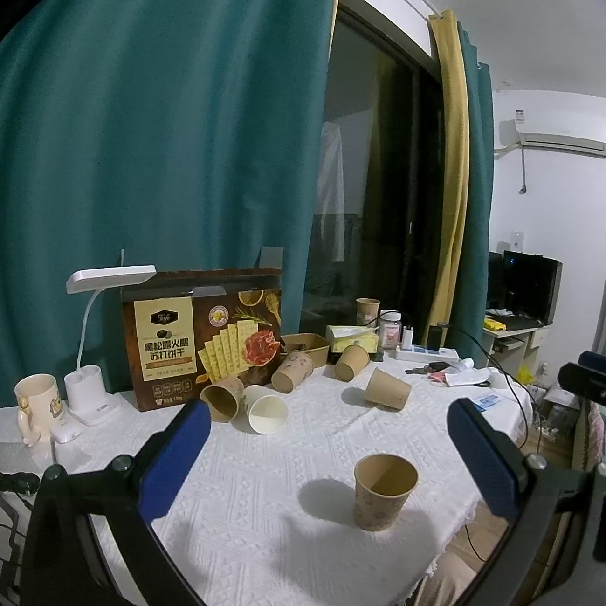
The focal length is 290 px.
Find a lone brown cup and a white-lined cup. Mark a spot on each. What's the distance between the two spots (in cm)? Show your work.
Lone brown cup: pixel (387, 389), depth ≈ 54.0 cm
White-lined cup: pixel (266, 413), depth ≈ 46.1 cm
Gap across the image ≈ 22.2 cm
Depth gap = 54.0 − 46.1 = 7.9 cm
Straight-line distance = √(gap across the image² + depth gap²) = √(22.2² + 7.9²) = 23.6 cm
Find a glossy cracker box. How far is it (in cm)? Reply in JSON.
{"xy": [203, 336], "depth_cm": 50.5}
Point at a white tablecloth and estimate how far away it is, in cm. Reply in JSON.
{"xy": [285, 466], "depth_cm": 38.3}
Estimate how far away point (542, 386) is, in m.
1.77
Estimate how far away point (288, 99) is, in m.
0.53
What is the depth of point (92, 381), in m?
0.40
